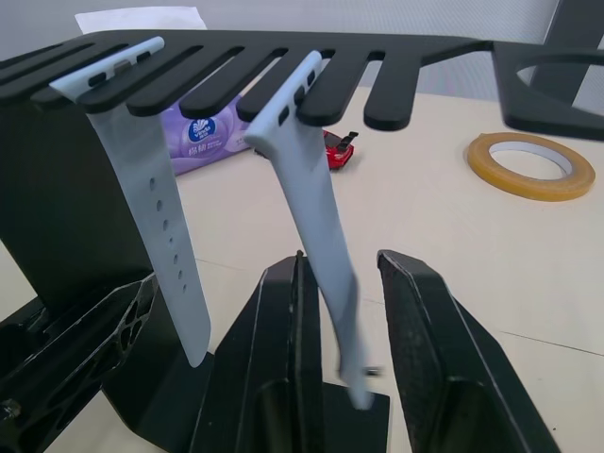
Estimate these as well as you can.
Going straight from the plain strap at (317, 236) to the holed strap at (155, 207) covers 0.045m.
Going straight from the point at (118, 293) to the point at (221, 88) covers 0.089m.
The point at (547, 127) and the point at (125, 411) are 0.178m apart.
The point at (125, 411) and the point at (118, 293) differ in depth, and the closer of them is the point at (118, 293).
